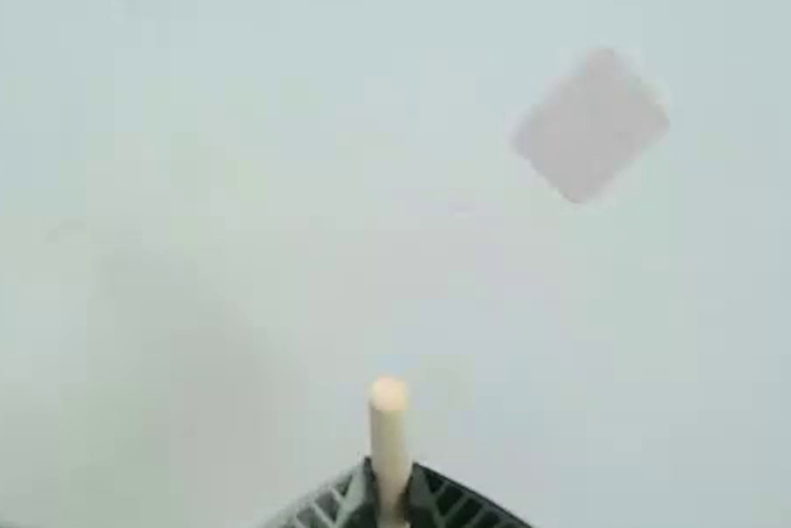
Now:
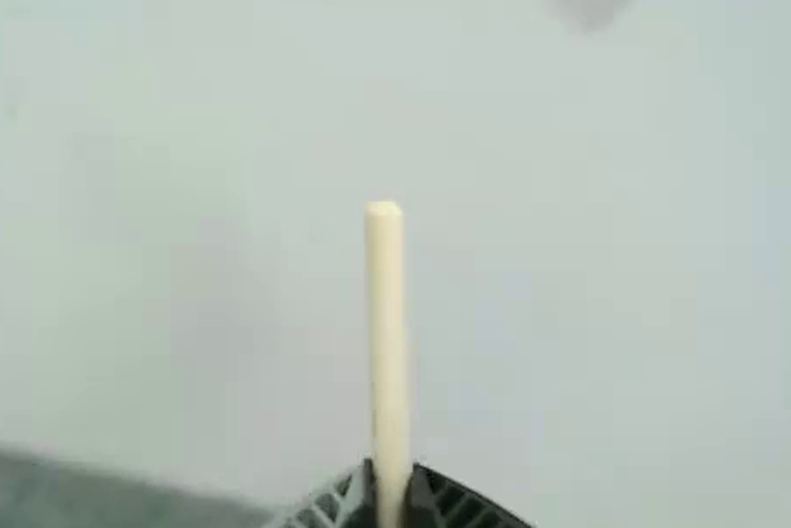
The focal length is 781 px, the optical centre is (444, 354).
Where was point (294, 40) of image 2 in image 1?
[322, 187]
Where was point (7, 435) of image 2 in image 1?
[15, 515]
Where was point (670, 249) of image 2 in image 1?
[649, 380]
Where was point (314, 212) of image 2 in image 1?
[326, 330]
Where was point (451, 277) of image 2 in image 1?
[446, 393]
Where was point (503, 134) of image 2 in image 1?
[502, 274]
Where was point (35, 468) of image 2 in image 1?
out of view
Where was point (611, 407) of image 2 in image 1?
[589, 520]
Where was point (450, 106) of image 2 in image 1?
[456, 248]
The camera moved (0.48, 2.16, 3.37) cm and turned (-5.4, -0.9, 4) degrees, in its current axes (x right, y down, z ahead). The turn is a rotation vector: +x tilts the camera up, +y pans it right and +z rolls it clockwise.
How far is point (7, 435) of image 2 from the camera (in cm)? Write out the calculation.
Match in image 1: (15, 515)
Lens distortion: small
Corrected for the turn = (15, 515) rotated by (5.4, 0.9, -4) degrees = (47, 467)
Parallax in x = 47 − 7 = 40 px
Pixels from centre = 47 − 444 = -397 px
Depth = (focal length × move right − pixels from centre × move ahead) ÷ parallax = (781 × 0.48 − (-397) × 3.37) ÷ 40 = (374.88 − (-1337.89)) ÷ 40 = 1712.77 ÷ 40 = 42.8 cm
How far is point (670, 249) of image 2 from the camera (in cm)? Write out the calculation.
Match in image 1: (649, 380)
Lens distortion: small
Corrected for the turn = (649, 380) rotated by (5.4, 0.9, -4) degrees = (661, 291)
Parallax in y = 291 − 249 = 42 px
Pixels from centre = 291 − 354 = -63 px
Depth = (focal length × move down − pixels from centre × move ahead) ÷ parallax = (781 × 2.16 − (-63) × 3.37) ÷ 42 = (1686.96 − (-212.31)) ÷ 42 = 1899.27 ÷ 42 = 45.2 cm
